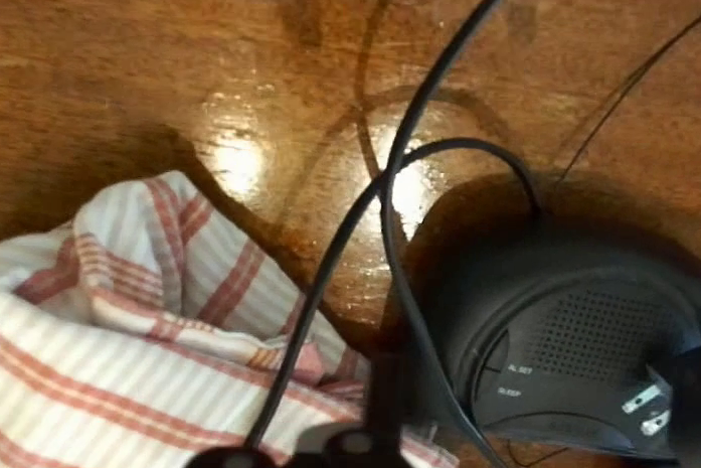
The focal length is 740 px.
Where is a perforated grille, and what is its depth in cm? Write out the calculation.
Pixel: (607, 329)
Endpoints: (534, 336), (684, 336)
Size in pixels = 684 − 534 = 150 px
Physical size ≈ 5.8 cm
Depth = focal length × physical size ÷ size in pixels = 740 × 5.8 ÷ 150 = 28.6 cm
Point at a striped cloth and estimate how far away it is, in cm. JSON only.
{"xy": [84, 361], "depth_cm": 22.0}
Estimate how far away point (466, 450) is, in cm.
34.8
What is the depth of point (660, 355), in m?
0.28
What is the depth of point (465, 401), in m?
0.28
